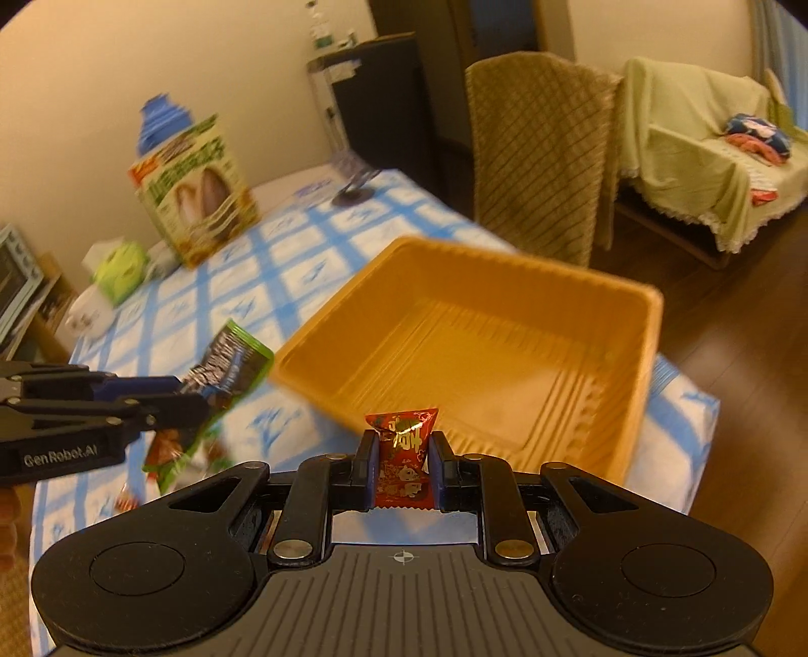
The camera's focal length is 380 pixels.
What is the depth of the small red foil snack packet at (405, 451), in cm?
13.7
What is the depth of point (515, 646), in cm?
3.6
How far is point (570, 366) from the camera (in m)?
0.314
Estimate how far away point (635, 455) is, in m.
0.242
